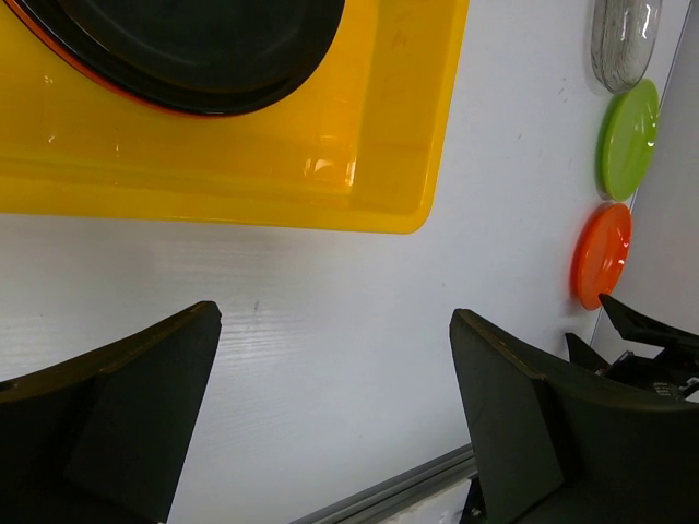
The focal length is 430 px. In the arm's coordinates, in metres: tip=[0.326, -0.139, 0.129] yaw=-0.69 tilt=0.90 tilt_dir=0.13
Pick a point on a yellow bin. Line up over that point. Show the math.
Yellow bin: at (343, 155)
Where the gripper would land: (201, 251)
Offset right in the picture ≈ 0.096 m
Offset up in the picture ≈ 0.050 m
Picture right, in the arm's axes = (cos(yaw), sin(yaw)) = (cos(-0.69), sin(-0.69)) = (0.771, -0.637)
Picture up, in the arm's axes = (-sin(yaw), cos(yaw)) = (0.637, 0.771)
Move = offset right × picture right + offset up × picture up = 0.096 × (0.771, -0.637) + 0.050 × (0.637, 0.771) = (0.106, -0.023) m
New position = tip + move = (0.326, -0.139) + (0.106, -0.023) = (0.432, -0.162) m
Length of the move = √(0.106² + (-0.023)²) = 0.108 m
Lined up before the move (within 0.02 m)? 0.108 ≥ 0.02, so no
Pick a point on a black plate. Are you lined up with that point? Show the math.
Black plate: at (200, 57)
Where the gripper would land: (201, 251)
Offset right in the picture ≈ -0.011 m
Offset up in the picture ≈ 0.091 m
Picture right, in the arm's axes = (cos(yaw), sin(yaw)) = (cos(-0.69), sin(-0.69)) = (0.771, -0.637)
Picture up, in the arm's axes = (-sin(yaw), cos(yaw)) = (0.637, 0.771)
Move = offset right × picture right + offset up × picture up = -0.011 × (0.771, -0.637) + 0.091 × (0.637, 0.771) = (0.049, 0.077) m
New position = tip + move = (0.326, -0.139) + (0.049, 0.077) = (0.375, -0.062) m
Length of the move = √(0.049² + 0.077²) = 0.091 m
Lined up (within 0.02 m)? 0.091 ≥ 0.02, so no
